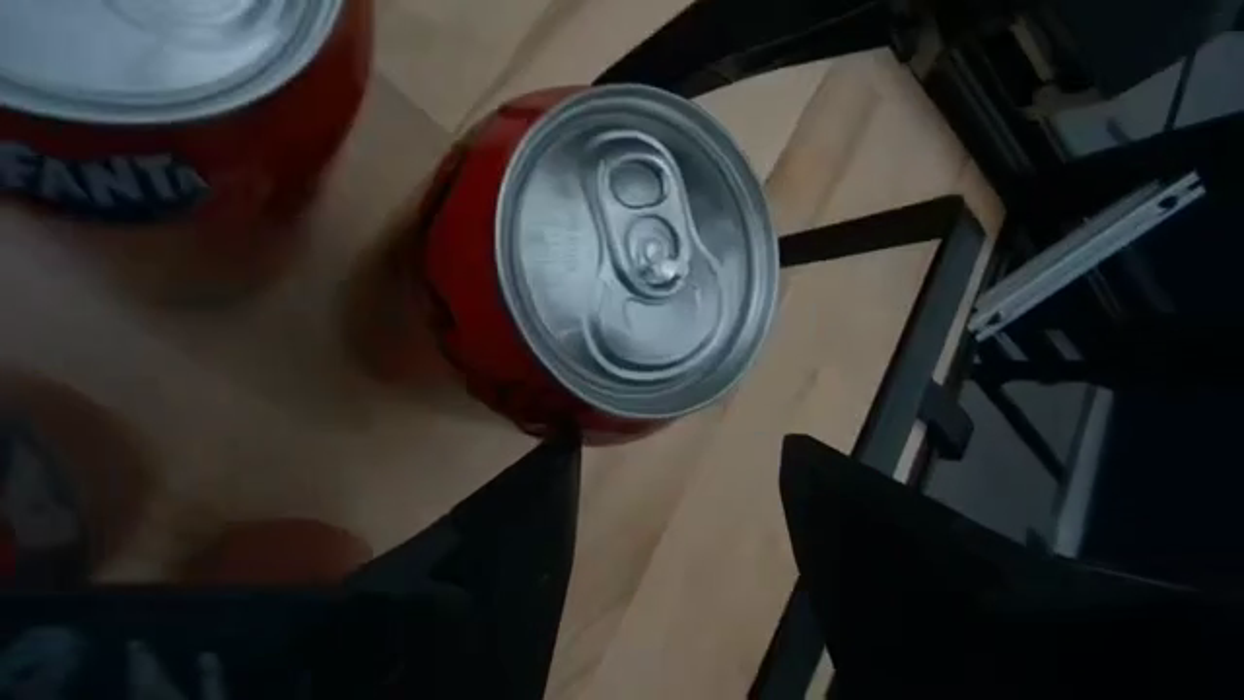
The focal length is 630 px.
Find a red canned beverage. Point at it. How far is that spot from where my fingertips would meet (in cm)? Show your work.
Where the fingertips would meet: at (685, 466), depth: about 11.0 cm
Red canned beverage: at (580, 255), depth: about 10.6 cm
Ahead = object depth - fingertip depth = 10.6 - 11.0 = -0.4 cm
Right of the fingertips: about -1.8 cm
Down from the fingertips: about -3.6 cm
Straight-line distance = sqrt(ahead^2 + right^2 + down^2) = sqrt((-0.4)^2 + (-1.8)^2 + (-3.6)^2) = 4.0 cm
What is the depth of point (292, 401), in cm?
19.4
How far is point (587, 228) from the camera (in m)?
0.107
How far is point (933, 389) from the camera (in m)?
0.417
